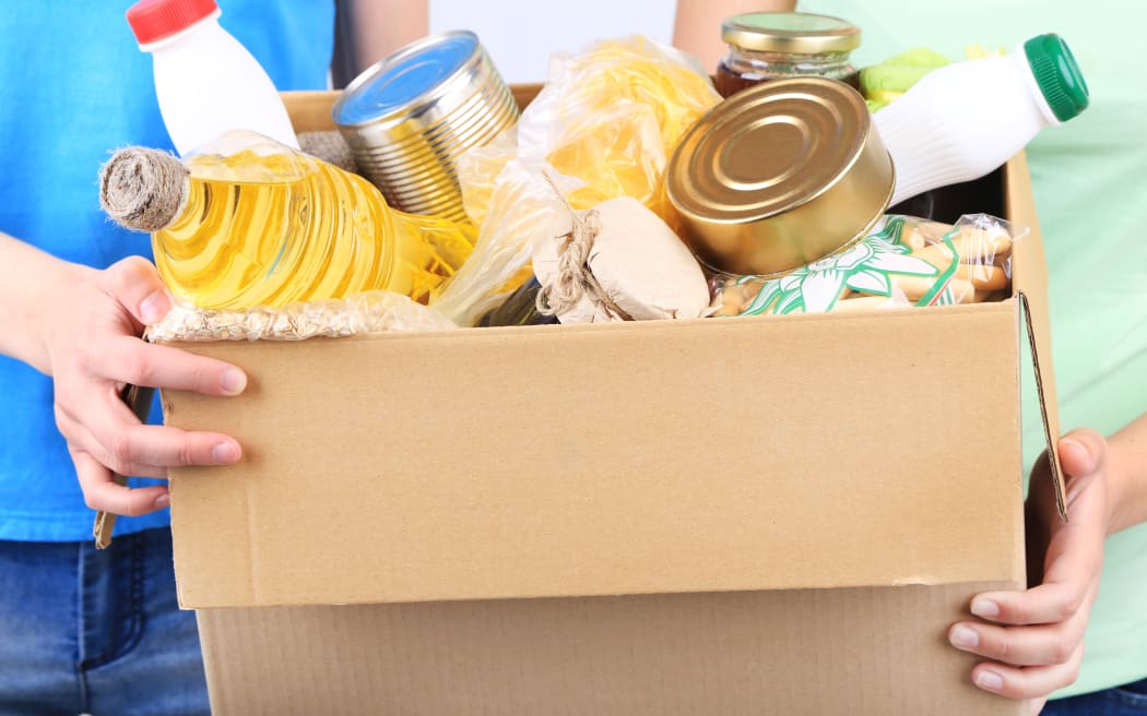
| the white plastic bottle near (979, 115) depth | 781 millimeters |
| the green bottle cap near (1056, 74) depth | 756 millimeters |
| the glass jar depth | 847 millimeters |
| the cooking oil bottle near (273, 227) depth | 710 millimeters |
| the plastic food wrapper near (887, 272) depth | 721 millimeters |
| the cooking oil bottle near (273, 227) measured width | 77 millimeters |
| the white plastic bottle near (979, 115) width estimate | 59 millimeters |
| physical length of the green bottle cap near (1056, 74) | 46 millimeters |
